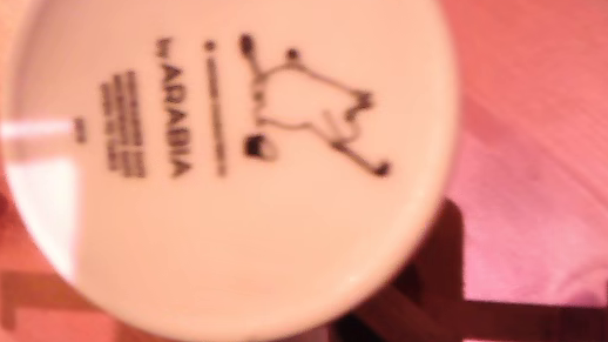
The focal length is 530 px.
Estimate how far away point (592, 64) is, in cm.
14.7
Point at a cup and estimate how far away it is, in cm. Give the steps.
Location: (229, 132)
Endpoints: (21, 29), (422, 234)
Size in the image = sqrt((422 - 21)**2 + (234 - 29)**2) = 450 px
Physical size ~ 7.0 cm
Distance from the camera = focal length * physical size / size in the image = 530 * 7.0 / 450 = 8.2 cm
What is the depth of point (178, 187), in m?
0.083
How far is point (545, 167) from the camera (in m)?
0.149
